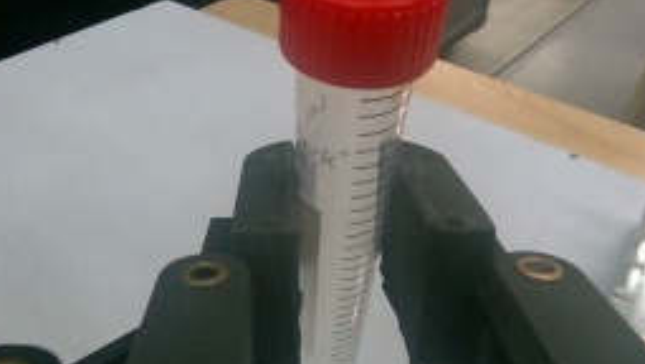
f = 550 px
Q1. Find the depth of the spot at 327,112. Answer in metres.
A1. Close to 0.071 metres.

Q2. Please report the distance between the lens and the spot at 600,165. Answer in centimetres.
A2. Roughly 36.3 centimetres from the viewpoint.

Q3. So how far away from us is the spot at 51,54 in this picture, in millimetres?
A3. I'd estimate 447 millimetres.

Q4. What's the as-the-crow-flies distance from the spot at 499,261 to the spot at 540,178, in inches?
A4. Approximately 11.6 inches.

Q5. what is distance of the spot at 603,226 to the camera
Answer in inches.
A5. I'd say 12.5 inches.

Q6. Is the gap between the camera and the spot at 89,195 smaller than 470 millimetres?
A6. yes

